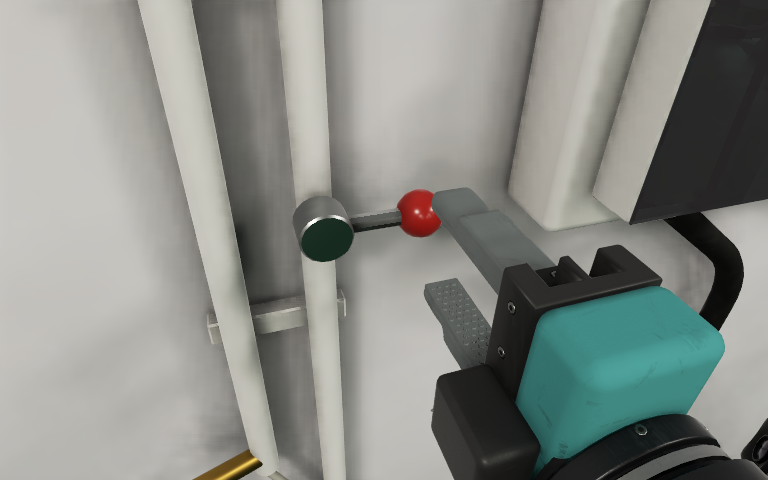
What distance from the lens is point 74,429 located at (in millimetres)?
376

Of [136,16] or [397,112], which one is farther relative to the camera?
[397,112]

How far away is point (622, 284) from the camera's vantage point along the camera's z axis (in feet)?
0.495

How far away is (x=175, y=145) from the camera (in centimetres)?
25.0

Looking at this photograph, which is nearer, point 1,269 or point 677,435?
point 677,435

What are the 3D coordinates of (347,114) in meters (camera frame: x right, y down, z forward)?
(-0.023, -0.077, 0.301)

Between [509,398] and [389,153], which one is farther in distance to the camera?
[389,153]

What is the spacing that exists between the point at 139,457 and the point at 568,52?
45.1cm

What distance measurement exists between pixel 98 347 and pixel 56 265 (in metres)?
0.073

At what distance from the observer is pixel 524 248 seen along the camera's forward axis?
193 millimetres

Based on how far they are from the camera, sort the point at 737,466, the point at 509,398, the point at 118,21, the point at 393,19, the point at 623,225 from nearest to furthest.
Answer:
the point at 737,466 < the point at 509,398 < the point at 118,21 < the point at 393,19 < the point at 623,225

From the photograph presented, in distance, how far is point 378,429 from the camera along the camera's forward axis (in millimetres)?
505

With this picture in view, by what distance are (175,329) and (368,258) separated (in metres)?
0.149

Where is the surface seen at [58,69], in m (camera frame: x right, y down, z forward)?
(-0.161, -0.084, 0.241)

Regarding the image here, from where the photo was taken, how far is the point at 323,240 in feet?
0.894

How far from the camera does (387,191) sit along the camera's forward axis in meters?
0.343

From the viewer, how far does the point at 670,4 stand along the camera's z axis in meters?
0.241

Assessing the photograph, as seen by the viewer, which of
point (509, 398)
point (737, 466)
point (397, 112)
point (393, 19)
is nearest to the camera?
point (737, 466)

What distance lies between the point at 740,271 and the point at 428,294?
378 millimetres

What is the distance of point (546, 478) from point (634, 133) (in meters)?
0.207

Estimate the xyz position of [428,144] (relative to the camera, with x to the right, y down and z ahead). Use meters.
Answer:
(0.030, -0.065, 0.331)

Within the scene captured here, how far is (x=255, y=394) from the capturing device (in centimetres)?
36.5

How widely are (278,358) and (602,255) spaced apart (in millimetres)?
301
